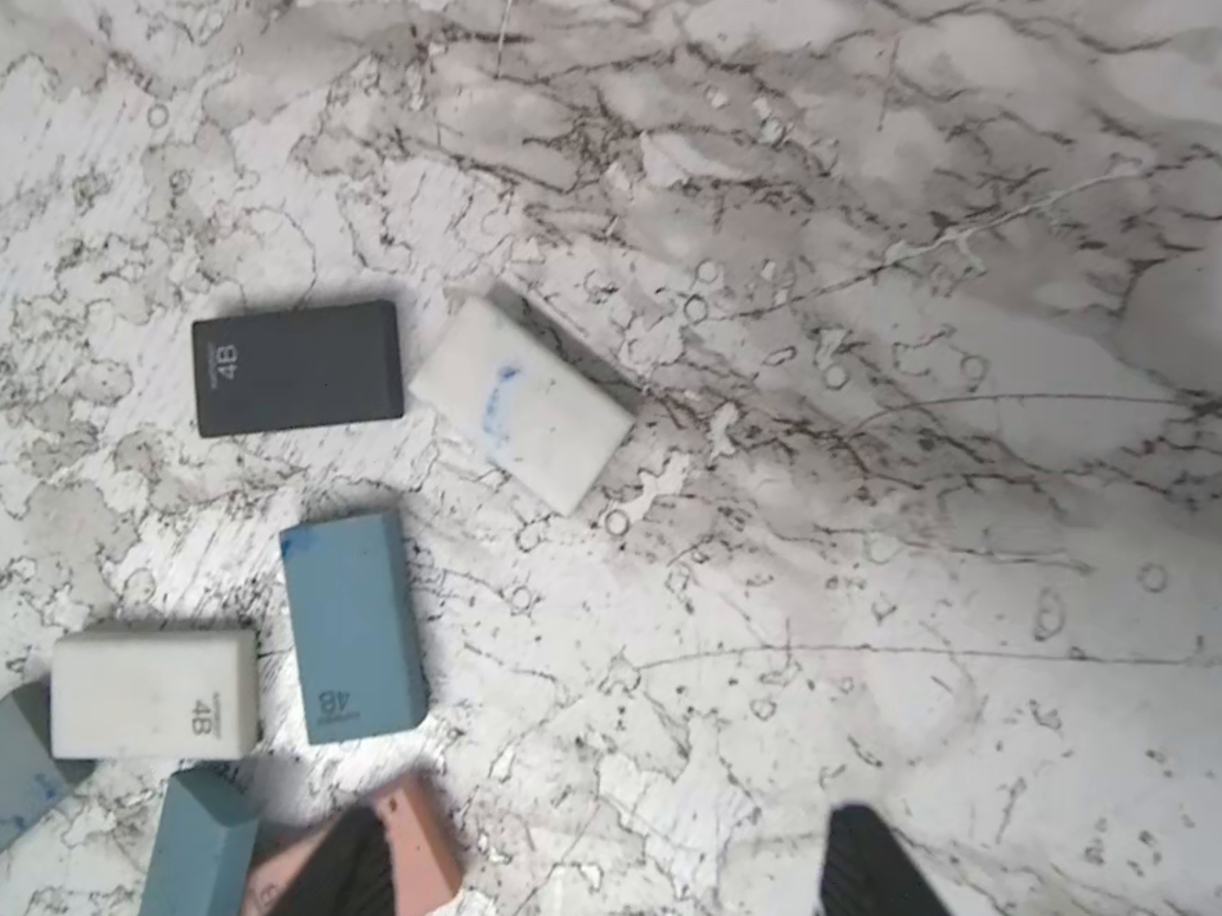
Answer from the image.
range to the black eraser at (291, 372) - 8.2 inches.
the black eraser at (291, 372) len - 1.8 inches.
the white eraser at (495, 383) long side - 1.7 inches.
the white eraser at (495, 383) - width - 1.0 inches.
